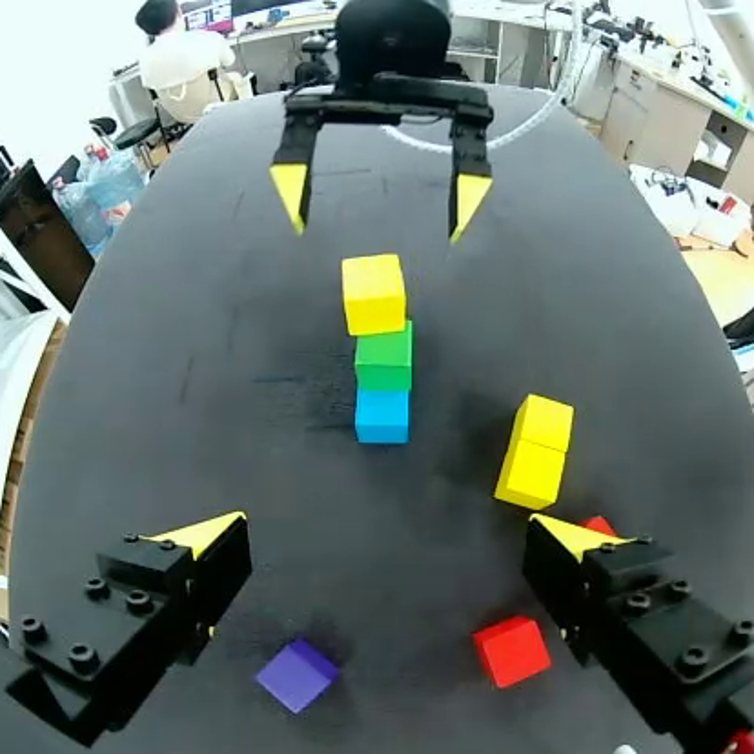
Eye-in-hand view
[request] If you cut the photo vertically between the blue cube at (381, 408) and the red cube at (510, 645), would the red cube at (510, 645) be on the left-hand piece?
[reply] no
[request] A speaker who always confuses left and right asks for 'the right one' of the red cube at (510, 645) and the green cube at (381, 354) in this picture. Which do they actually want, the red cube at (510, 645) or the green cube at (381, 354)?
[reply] the green cube
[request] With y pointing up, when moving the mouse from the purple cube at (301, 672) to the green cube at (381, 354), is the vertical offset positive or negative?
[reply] positive
